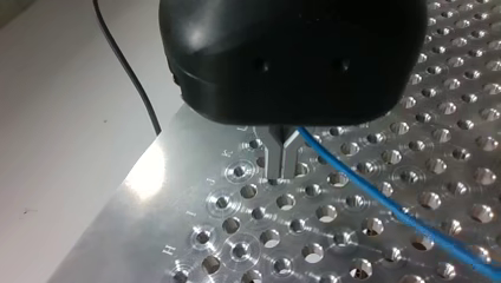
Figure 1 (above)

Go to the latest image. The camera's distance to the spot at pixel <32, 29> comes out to 166 centimetres.
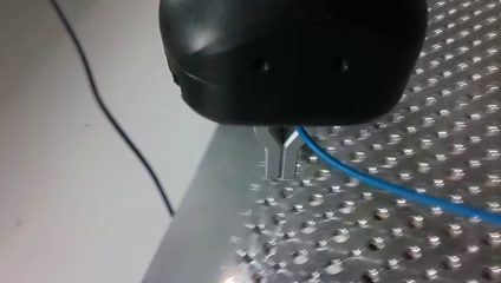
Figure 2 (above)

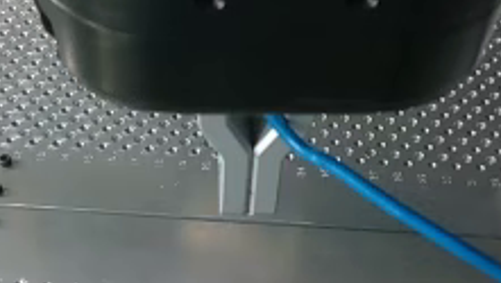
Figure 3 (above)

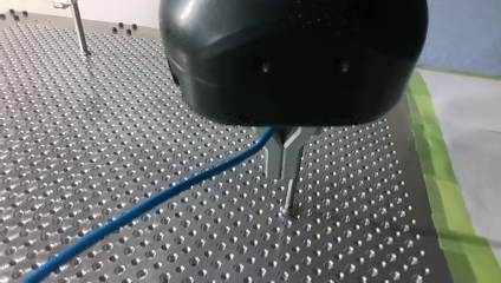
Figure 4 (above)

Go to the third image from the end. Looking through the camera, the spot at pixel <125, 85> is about 37 centimetres away.
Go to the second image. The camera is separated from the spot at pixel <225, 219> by 24 centimetres.
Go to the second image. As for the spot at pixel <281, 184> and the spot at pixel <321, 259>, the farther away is the spot at pixel <281, 184>.
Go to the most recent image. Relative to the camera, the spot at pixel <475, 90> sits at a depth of 65 centimetres.
